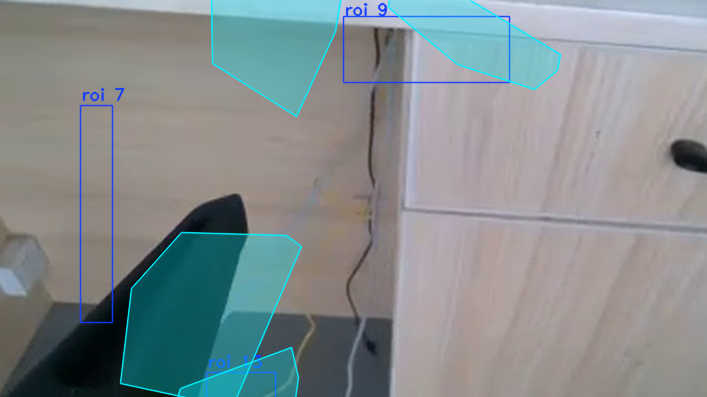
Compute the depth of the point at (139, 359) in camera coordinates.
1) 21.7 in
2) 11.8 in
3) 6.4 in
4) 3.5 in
4
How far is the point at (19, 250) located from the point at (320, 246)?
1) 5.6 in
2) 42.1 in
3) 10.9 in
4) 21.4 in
4
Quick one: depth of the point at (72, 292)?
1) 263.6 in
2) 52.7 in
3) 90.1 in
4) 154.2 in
2
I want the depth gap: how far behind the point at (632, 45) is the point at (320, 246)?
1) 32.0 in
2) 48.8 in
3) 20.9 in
1
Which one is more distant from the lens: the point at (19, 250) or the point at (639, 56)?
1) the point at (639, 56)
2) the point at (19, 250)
2
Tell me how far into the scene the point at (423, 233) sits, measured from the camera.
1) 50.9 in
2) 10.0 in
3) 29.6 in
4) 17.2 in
4
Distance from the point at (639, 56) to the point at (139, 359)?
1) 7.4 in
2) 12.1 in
2
